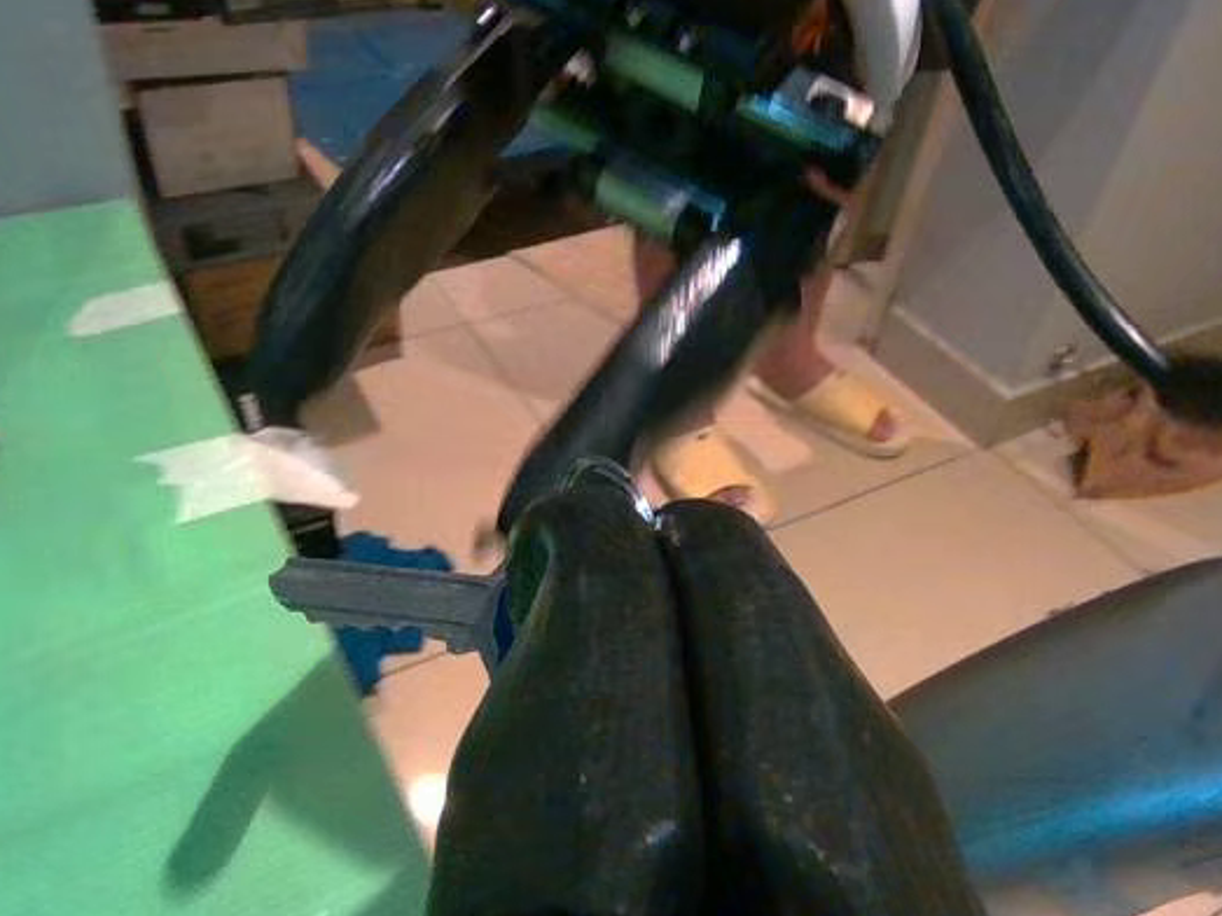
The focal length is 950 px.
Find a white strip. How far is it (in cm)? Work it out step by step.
Position in the image: (150, 302)
Edges: (71, 321), (176, 297)
Size in pixels = sqrt((176 - 71)^2 + (321 - 297)^2) = 108 px
Real size ≈ 5.0 cm
Depth = focal length * real size / size in pixels = 950 * 5.0 / 108 = 44.0 cm
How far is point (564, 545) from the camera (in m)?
0.078
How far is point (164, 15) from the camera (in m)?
1.031
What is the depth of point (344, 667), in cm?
30.5
